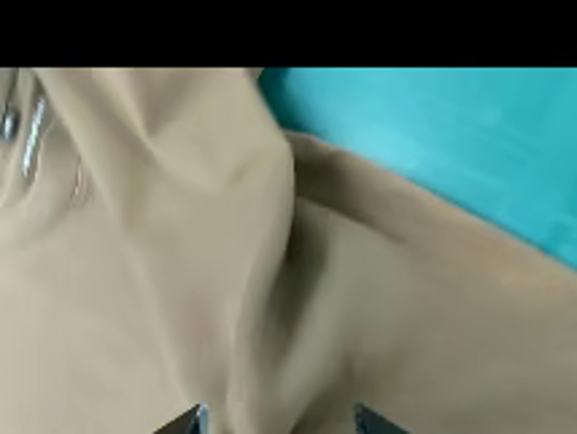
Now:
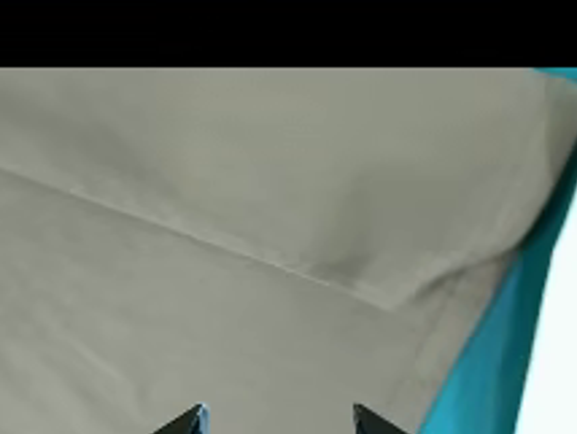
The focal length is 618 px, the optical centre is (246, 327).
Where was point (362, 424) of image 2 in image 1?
on the gripper
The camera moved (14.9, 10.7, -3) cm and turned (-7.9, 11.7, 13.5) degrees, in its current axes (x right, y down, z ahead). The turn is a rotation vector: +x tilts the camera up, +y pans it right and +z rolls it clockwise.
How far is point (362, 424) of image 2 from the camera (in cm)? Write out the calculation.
Match in image 1: it moves with the camera, so can't triangulate
Depth by eye ≈ 15.1 cm
